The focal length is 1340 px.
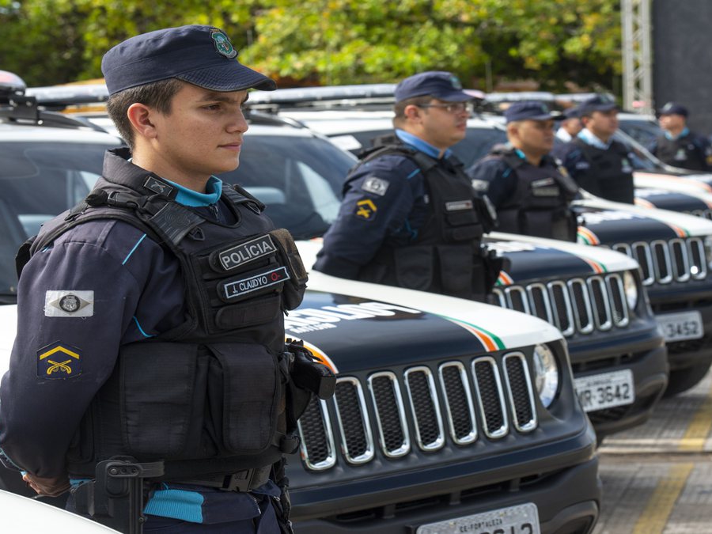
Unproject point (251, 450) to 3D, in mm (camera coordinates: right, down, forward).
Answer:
(-198, 346, 2543)

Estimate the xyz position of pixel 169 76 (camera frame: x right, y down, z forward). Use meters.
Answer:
(-0.35, -0.36, 2.54)

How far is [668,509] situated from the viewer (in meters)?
5.99

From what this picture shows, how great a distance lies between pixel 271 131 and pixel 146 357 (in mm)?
3882

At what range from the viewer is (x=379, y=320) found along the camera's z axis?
403 centimetres

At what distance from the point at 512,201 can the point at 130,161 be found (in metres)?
5.03

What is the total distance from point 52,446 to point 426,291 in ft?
10.3

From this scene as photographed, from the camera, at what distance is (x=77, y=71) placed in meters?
30.7

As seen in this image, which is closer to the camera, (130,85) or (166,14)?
(130,85)

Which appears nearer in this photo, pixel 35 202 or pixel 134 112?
pixel 134 112

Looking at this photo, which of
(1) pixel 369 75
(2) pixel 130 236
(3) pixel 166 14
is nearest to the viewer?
(2) pixel 130 236

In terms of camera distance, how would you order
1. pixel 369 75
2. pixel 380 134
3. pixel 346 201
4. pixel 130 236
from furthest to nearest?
pixel 369 75 → pixel 380 134 → pixel 346 201 → pixel 130 236

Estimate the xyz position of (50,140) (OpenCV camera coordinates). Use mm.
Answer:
(-1068, -442, 4719)

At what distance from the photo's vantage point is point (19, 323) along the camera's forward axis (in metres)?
2.47

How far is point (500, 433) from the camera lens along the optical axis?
4.06m

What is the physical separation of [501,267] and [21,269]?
3308mm

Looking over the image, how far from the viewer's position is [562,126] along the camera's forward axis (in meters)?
11.1

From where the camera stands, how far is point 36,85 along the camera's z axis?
3076 centimetres

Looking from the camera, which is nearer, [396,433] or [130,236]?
[130,236]

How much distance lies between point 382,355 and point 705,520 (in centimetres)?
257

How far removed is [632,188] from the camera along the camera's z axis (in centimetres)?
983

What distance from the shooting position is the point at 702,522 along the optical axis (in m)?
5.74

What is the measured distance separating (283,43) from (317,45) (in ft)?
2.36
